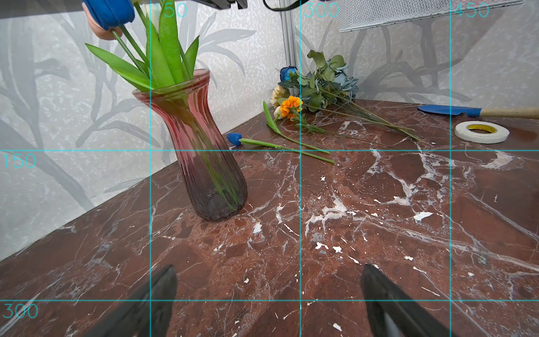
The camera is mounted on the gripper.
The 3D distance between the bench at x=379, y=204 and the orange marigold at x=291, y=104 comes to 393 mm.
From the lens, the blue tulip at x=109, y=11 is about 158 mm away.
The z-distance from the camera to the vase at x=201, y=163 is 286 mm.
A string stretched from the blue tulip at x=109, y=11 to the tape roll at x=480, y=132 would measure 605 mm.
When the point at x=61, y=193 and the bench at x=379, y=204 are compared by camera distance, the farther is the point at x=61, y=193.
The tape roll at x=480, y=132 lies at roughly 379 mm from the camera.
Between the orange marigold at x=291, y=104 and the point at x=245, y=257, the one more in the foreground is the point at x=245, y=257.
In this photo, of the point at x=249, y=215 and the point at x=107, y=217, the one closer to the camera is the point at x=249, y=215.
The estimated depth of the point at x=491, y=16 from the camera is 422 mm.
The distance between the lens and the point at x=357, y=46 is 632 mm.
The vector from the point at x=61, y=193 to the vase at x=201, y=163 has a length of 411 mm.
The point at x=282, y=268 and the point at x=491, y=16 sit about 675 mm from each other.
